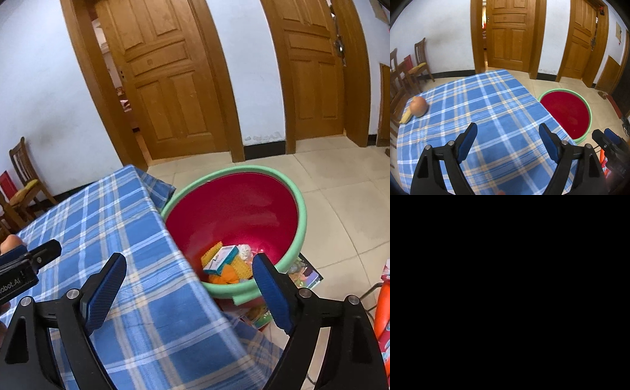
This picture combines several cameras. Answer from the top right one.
In camera coordinates, the spot at [485, 169] has a depth of 14.2 centimeters.
In camera coordinates, the spot at [491, 128] has a depth of 21.3 centimeters.
In camera coordinates, the blue plaid tablecloth seen at [483, 104] has a depth of 26.8 centimeters.
In camera coordinates, the spot at [453, 107] has a depth of 25.4 centimeters.
In camera coordinates, the spot at [481, 110] has a depth of 25.3 centimeters.
